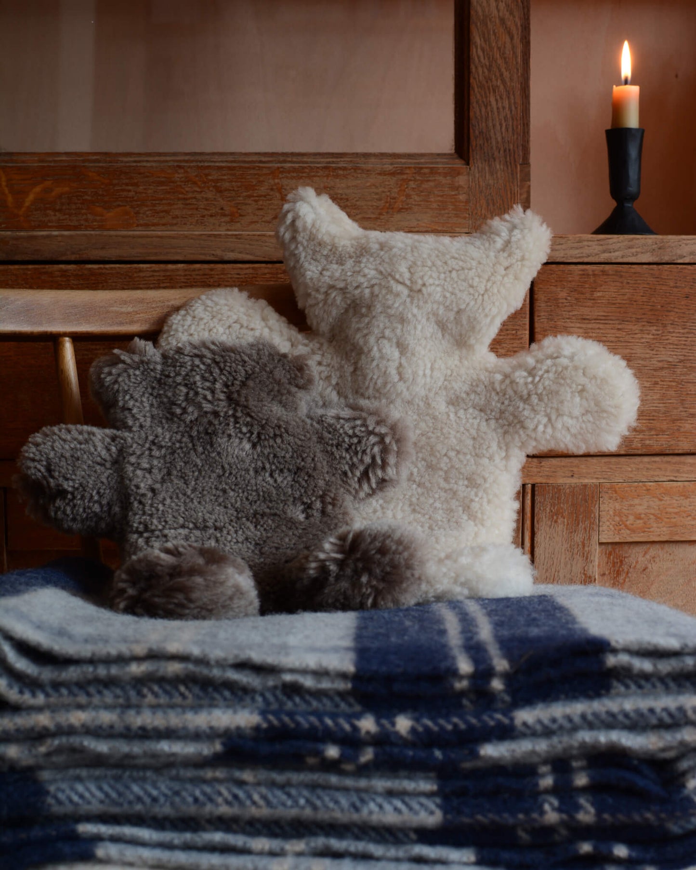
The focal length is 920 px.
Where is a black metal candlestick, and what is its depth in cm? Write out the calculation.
Pixel: (624, 182)
Endpoints: (624, 127), (624, 234)
Span in pixels = 234 − 127 = 107 px
Physical span ≈ 11.0 cm
Depth = focal length × physical span / span in pixels = 920 × 11.0 / 107 = 94.6 cm
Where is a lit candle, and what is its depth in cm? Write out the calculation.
Pixel: (624, 96)
Endpoints: (623, 126), (626, 40)
Span in pixels = √((626 − 623)² + (126 − 40)²) = 86 px
Physical span ≈ 8.7 cm
Depth = focal length × physical span / span in pixels = 920 × 8.7 / 86 = 93.1 cm
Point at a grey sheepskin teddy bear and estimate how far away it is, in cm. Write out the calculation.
Pixel: (225, 485)
Endpoints: (37, 433), (417, 538)
Span in pixels = √((417 − 37)² + (538 − 433)²) = 394 px
Physical span ≈ 30.3 cm
Depth = focal length × physical span / span in pixels = 920 × 30.3 / 394 = 70.8 cm
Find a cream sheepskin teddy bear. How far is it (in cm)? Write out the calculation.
Pixel: (434, 372)
Endpoints: (281, 212), (531, 581)
Span in pixels = √((531 − 281)² + (581 − 212)²) = 446 px
Physical span ≈ 36.3 cm
Depth = focal length × physical span / span in pixels = 920 × 36.3 / 446 = 74.9 cm
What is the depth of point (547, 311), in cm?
88.1
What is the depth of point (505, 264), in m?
0.738
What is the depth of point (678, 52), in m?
1.102
